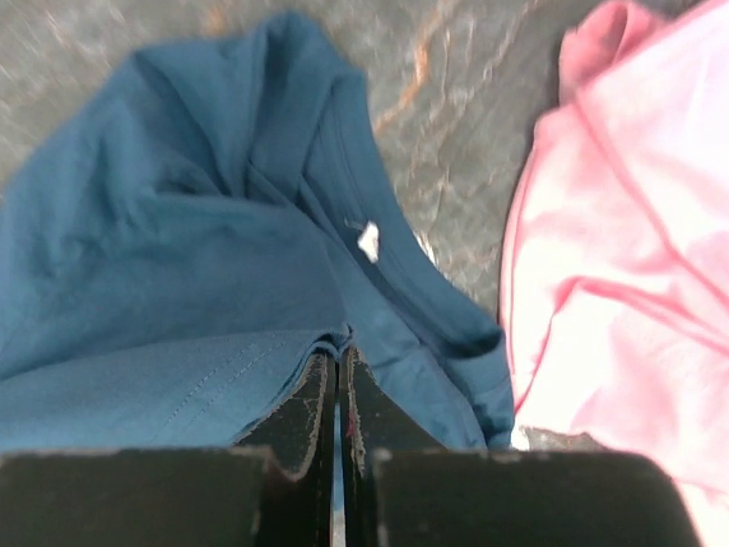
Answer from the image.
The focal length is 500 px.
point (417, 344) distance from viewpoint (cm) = 25.7
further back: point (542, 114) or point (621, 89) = point (542, 114)
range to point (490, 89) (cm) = 27.0
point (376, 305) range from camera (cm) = 26.0
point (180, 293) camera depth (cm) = 25.5
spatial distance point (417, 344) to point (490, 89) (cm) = 14.1
